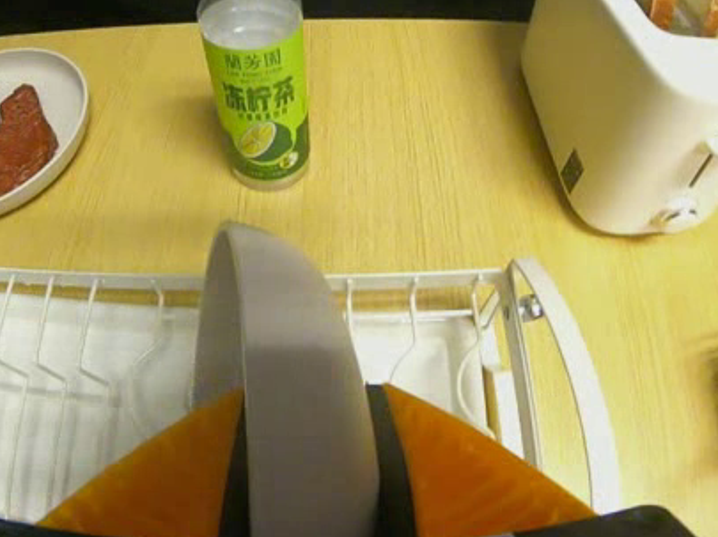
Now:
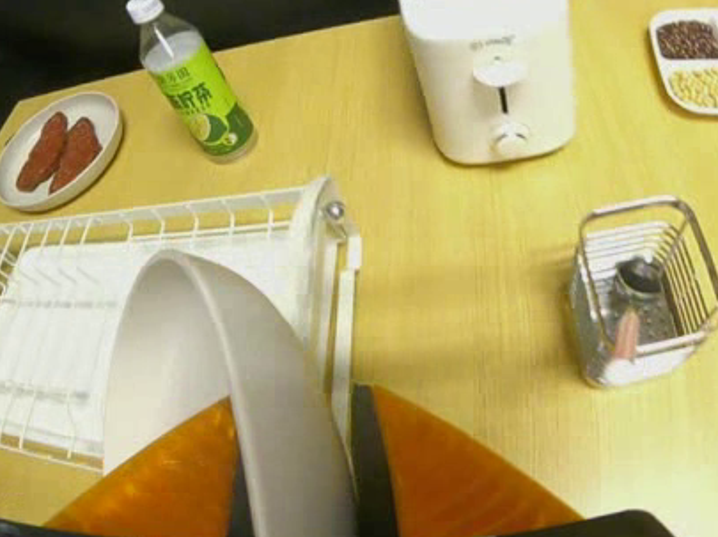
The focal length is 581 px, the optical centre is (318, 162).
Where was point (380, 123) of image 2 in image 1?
[482, 162]
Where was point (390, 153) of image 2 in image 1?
[504, 205]
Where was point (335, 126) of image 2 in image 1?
[421, 157]
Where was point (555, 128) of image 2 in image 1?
[712, 204]
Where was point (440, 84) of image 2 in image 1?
[648, 142]
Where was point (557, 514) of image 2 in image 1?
on the gripper
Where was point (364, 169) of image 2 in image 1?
[473, 222]
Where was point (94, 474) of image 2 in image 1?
out of view
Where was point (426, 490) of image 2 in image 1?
on the gripper
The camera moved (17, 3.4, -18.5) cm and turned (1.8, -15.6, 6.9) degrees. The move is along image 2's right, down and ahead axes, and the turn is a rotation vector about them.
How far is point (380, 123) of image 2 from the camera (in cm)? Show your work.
In image 1: (482, 162)
Lens distortion: small
Without the rotation = (482, 162) rotated by (-1.8, 15.6, -6.9) degrees = (671, 149)
Parallax in x = 671 - 380 = 291 px
Pixels from centre = 671 - 318 = 353 px
Depth = (focal length * move right - pixels from centre * move ahead) / parallax = (581 * 17 - 353 * (-18.5)) / 291 = (9877 - (-6530.5)) / 291 = 16407.5 / 291 = 56.4 cm
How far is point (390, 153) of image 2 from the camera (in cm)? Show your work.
In image 1: (504, 205)
Lens distortion: too large to triangulate
Depth ~ 53.7 cm
